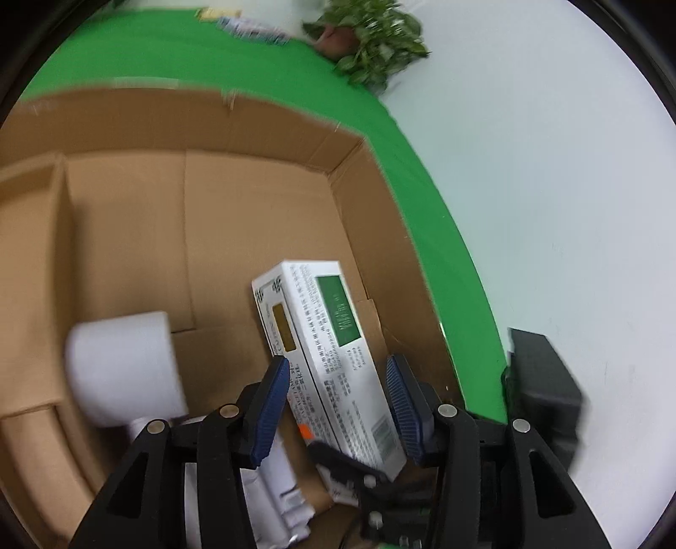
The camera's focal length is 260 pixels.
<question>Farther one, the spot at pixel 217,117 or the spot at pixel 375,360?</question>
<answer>From the camera's viewpoint, the farther of the spot at pixel 217,117 and the spot at pixel 375,360 is the spot at pixel 375,360.</answer>
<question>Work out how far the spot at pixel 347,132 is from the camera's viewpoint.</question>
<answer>The spot at pixel 347,132 sits 23.7 cm from the camera.</answer>
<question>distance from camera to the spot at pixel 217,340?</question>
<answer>The distance from the camera to the spot at pixel 217,340 is 16.7 cm.</answer>
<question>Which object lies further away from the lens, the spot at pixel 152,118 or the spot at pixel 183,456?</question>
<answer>Between the spot at pixel 152,118 and the spot at pixel 183,456, the object deeper in the scene is the spot at pixel 152,118.</answer>
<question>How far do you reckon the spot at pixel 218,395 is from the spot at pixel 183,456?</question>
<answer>The actual distance between the spot at pixel 218,395 and the spot at pixel 183,456 is close to 9.9 cm.</answer>
